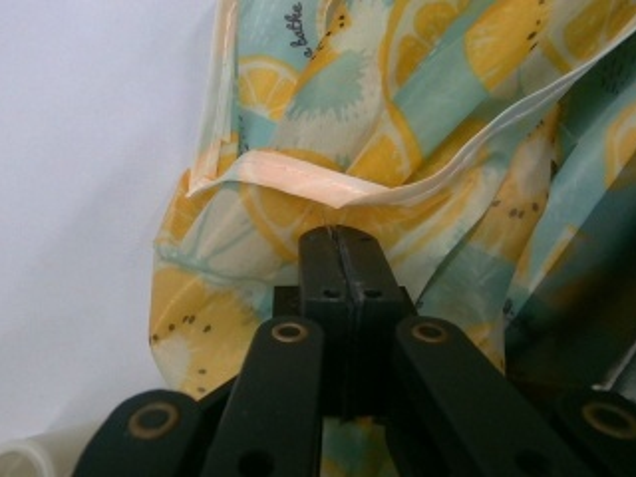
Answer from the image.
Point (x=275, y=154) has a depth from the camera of 10 cm.
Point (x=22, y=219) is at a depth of 13 cm.
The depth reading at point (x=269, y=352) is 7 cm.
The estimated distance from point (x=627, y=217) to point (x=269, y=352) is 8 cm.
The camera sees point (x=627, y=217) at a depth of 10 cm.
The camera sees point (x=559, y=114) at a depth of 11 cm.
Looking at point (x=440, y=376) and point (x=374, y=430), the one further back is point (x=374, y=430).
